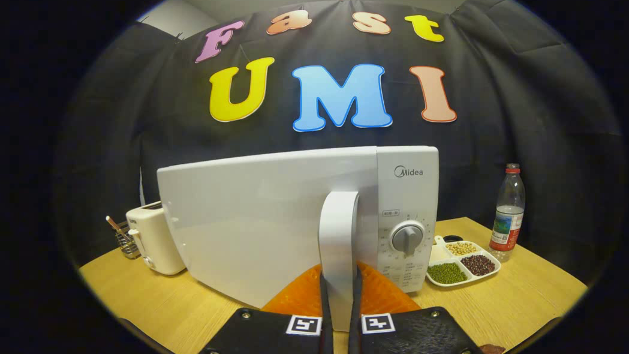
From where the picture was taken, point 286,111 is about 662 mm away.
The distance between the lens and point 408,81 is 601 mm.
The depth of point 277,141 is 668 mm.
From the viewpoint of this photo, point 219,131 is 701 mm away.
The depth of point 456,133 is 574 mm.
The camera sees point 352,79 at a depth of 628 mm.
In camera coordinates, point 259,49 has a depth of 682 mm.
